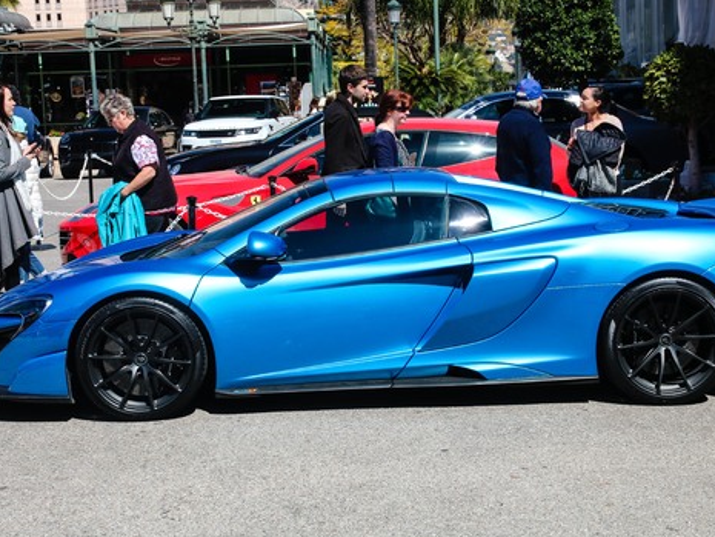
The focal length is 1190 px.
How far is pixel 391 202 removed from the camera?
21.3 feet

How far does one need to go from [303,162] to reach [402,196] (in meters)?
4.77

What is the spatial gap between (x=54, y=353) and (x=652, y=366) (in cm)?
323

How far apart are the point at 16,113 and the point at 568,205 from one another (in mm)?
10235

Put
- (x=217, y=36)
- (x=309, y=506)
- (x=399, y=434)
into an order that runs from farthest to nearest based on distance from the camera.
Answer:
1. (x=217, y=36)
2. (x=399, y=434)
3. (x=309, y=506)

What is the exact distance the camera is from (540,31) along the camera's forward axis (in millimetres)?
38299

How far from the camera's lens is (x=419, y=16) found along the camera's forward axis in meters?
49.2

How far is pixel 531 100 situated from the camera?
8701 mm

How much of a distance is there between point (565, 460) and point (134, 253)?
2864mm

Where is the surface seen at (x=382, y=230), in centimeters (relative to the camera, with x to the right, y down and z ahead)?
(13, -21, 646)

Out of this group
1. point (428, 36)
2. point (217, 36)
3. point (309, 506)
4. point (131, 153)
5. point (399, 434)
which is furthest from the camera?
point (428, 36)

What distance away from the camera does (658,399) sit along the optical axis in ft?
21.2

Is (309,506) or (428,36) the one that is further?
(428,36)

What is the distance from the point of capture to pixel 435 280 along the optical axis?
6319mm

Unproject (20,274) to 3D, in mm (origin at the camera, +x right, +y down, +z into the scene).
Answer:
(-2781, 50, 9865)

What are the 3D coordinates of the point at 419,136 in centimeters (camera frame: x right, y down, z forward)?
(58, -124, 1112)

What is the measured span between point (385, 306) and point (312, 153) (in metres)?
5.22

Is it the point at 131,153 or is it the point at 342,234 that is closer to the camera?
the point at 342,234

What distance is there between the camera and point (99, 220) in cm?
885

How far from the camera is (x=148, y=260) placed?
6583 millimetres

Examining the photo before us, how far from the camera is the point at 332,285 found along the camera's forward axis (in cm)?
629

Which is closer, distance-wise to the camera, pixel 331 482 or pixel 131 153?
pixel 331 482

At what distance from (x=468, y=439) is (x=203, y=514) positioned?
156 cm
